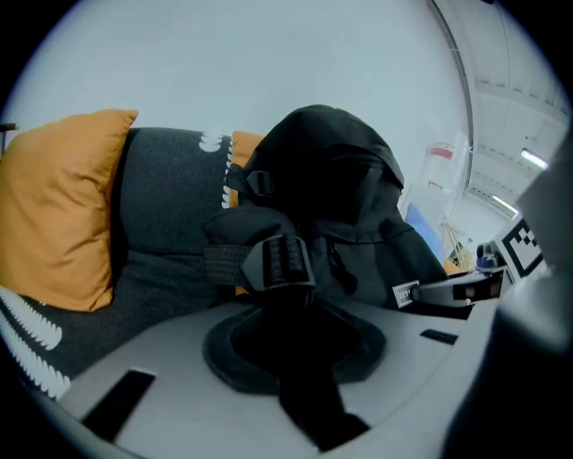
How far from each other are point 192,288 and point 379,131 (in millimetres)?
808

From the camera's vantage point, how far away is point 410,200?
72.4 cm

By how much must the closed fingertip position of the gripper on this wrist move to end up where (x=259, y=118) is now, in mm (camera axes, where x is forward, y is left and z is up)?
(180, 89, 337)

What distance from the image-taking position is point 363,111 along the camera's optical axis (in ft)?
1.206

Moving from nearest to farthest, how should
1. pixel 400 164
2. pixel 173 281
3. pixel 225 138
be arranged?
1. pixel 173 281
2. pixel 225 138
3. pixel 400 164

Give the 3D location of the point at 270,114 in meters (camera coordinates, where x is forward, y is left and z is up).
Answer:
(0.293, 0.051, 0.300)

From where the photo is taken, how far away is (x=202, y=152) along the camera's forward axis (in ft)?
0.776

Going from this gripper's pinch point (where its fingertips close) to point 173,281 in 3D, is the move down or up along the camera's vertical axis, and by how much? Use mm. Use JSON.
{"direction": "down", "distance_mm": 61}

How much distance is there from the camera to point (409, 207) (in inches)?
15.47

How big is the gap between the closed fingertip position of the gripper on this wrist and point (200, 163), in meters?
0.301

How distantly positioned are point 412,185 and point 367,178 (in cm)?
97.5

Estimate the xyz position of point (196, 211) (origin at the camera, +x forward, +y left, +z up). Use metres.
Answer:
(0.256, 0.202, 0.036)

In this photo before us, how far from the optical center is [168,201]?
220 millimetres

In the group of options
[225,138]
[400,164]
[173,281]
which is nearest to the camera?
[173,281]

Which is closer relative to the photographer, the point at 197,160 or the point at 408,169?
the point at 197,160

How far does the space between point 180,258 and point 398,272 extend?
41.8 cm

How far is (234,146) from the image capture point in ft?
0.737

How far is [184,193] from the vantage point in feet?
0.768

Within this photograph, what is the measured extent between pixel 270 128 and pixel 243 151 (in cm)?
15.5

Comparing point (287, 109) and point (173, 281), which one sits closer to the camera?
point (173, 281)

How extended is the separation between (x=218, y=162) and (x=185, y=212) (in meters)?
0.126

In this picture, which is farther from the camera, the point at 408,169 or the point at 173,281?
the point at 408,169

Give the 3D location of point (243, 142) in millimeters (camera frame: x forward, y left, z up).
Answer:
(227, 89, 163)

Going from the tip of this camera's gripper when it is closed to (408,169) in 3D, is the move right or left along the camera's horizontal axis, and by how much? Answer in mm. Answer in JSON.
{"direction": "right", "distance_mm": 712}

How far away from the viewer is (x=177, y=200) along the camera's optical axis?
23.0cm

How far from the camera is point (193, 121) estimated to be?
233 millimetres
